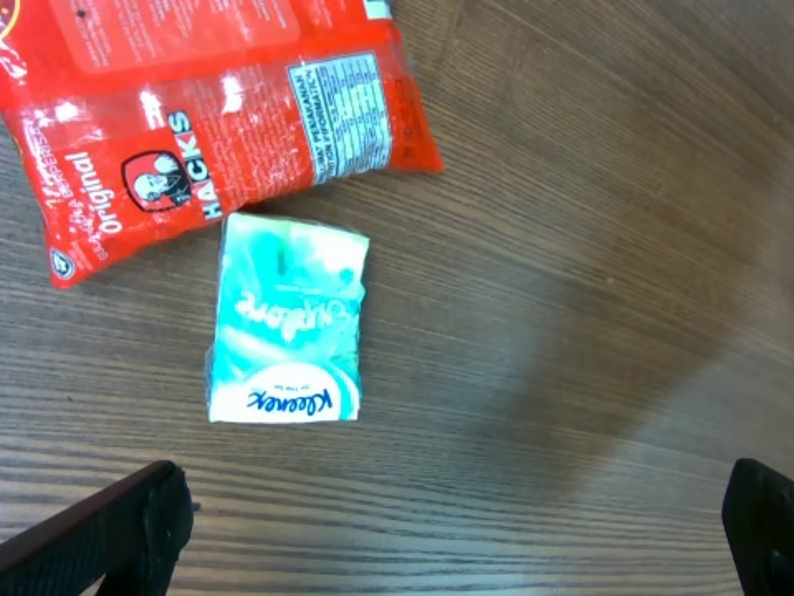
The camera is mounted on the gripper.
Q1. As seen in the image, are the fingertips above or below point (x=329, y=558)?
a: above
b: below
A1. a

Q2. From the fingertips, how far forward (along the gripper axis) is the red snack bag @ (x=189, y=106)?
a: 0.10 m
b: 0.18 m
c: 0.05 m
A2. a

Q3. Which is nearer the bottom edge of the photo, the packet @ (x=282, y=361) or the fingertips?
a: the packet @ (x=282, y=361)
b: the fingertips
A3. b

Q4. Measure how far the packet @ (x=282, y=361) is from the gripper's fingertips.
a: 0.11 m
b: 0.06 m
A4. a

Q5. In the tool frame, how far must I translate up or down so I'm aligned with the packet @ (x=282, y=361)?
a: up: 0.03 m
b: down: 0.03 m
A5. b

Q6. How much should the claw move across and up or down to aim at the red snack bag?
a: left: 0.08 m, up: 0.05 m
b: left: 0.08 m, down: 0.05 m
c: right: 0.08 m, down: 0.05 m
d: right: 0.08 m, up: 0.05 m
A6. a

